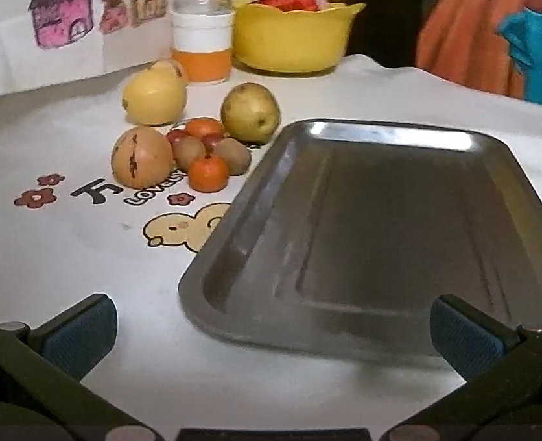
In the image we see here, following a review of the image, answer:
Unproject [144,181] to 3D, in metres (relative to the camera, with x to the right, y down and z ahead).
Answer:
(-0.089, -0.026, 0.331)

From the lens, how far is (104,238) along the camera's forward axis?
277 millimetres

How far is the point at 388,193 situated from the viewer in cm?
34.4

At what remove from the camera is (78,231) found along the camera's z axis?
11.08 inches

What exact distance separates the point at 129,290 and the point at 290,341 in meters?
0.090

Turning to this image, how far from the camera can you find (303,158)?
15.57 inches

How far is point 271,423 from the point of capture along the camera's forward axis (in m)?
0.172

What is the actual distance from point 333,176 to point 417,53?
0.687 metres

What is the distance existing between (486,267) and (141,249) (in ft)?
0.650

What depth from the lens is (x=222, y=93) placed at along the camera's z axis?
56.9 centimetres

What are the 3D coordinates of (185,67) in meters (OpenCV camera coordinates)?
(-0.108, -0.191, 0.584)

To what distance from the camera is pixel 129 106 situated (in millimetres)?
434

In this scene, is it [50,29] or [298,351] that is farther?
[50,29]

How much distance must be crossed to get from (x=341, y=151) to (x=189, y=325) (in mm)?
240

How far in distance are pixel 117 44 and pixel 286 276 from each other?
37.9cm

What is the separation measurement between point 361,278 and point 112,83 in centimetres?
40.6

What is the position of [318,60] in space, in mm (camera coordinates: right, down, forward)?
(65, -217, 637)

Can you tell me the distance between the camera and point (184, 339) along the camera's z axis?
0.687 ft

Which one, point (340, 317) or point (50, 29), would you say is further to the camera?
point (50, 29)

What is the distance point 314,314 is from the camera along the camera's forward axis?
230 millimetres

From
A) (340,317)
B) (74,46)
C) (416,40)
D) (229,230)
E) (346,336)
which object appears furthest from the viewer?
(416,40)

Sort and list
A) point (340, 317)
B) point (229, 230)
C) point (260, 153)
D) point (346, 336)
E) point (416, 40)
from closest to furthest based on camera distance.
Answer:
1. point (346, 336)
2. point (340, 317)
3. point (229, 230)
4. point (260, 153)
5. point (416, 40)

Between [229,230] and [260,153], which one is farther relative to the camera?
[260,153]
